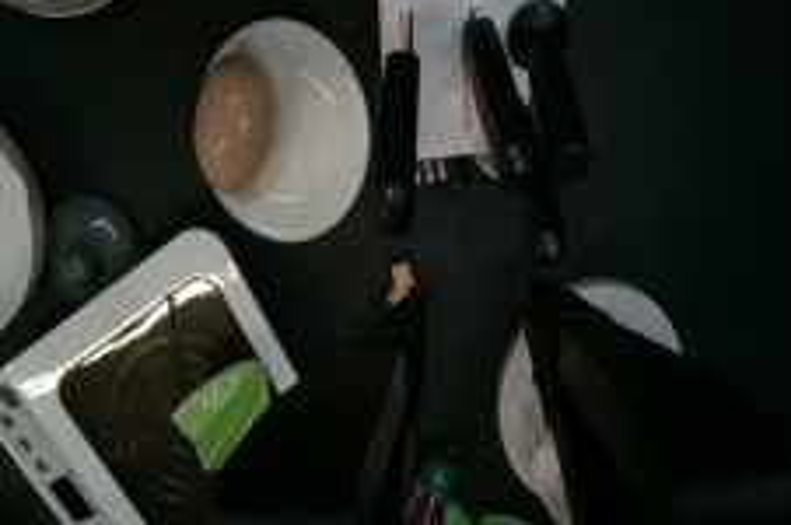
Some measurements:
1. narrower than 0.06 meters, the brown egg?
yes
